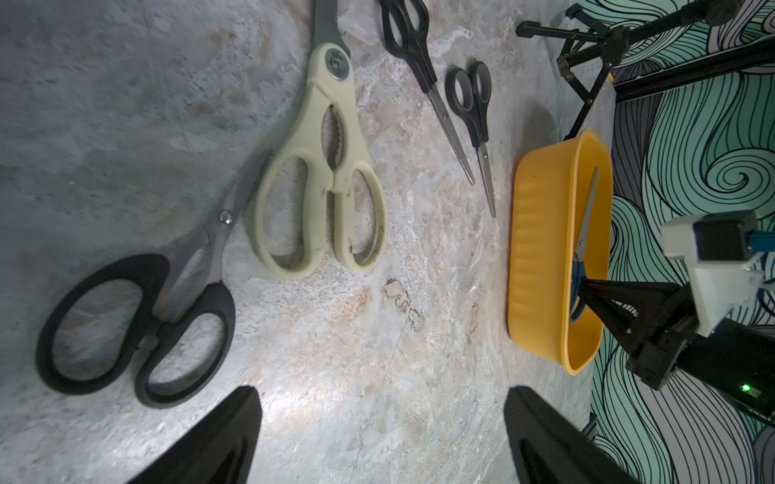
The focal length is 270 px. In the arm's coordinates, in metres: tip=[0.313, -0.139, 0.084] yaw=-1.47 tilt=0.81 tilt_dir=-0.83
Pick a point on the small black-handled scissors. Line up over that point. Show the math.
Small black-handled scissors: pixel (154, 271)
Going straight down, the gripper lands at: (295, 340)
Gap right in the image ≈ -0.060 m
Gap up in the image ≈ 0.042 m
Image right, in the arm's axes = (cos(yaw), sin(yaw)) = (cos(-1.47), sin(-1.47)) = (0.101, -0.995)
Image up, in the arm's axes = (-sin(yaw), cos(yaw)) = (0.995, 0.101)
Move = gap right · image right + gap up · image up = -0.060 · (0.101, -0.995) + 0.042 · (0.995, 0.101) = (0.036, 0.064) m
Target = tip + move = (0.313, -0.139) + (0.036, 0.064) = (0.349, -0.075) m
Length of the move = √(0.036² + 0.064²) = 0.073 m
Lined up to begin with (within 0.02 m)? 0.073 ≥ 0.02, so no
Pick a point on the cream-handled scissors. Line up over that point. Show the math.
Cream-handled scissors: pixel (329, 74)
Going straight down, the gripper lands at: (295, 340)
Gap right in the image ≈ 0.015 m
Gap up in the image ≈ 0.137 m
Image right, in the arm's axes = (cos(yaw), sin(yaw)) = (cos(-1.47), sin(-1.47)) = (0.101, -0.995)
Image up, in the arm's axes = (-sin(yaw), cos(yaw)) = (0.995, 0.101)
Move = gap right · image right + gap up · image up = 0.015 · (0.101, -0.995) + 0.137 · (0.995, 0.101) = (0.138, -0.001) m
Target = tip + move = (0.313, -0.139) + (0.138, -0.001) = (0.451, -0.140) m
Length of the move = √(0.138² + (-0.001)²) = 0.138 m
Lined up to begin with (within 0.02 m)? 0.138 ≥ 0.02, so no
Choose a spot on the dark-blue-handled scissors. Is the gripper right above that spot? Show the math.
Dark-blue-handled scissors: pixel (410, 51)
Going straight down, the gripper lands at: (295, 340)
Gap right in the image ≈ 0.080 m
Gap up in the image ≈ 0.177 m
Image right, in the arm's axes = (cos(yaw), sin(yaw)) = (cos(-1.47), sin(-1.47)) = (0.101, -0.995)
Image up, in the arm's axes = (-sin(yaw), cos(yaw)) = (0.995, 0.101)
Move = gap right · image right + gap up · image up = 0.080 · (0.101, -0.995) + 0.177 · (0.995, 0.101) = (0.184, -0.062) m
Target = tip + move = (0.313, -0.139) + (0.184, -0.062) = (0.497, -0.201) m
Length of the move = √(0.184² + (-0.062)²) = 0.194 m
Lined up (within 0.02 m)? 0.194 ≥ 0.02, so no
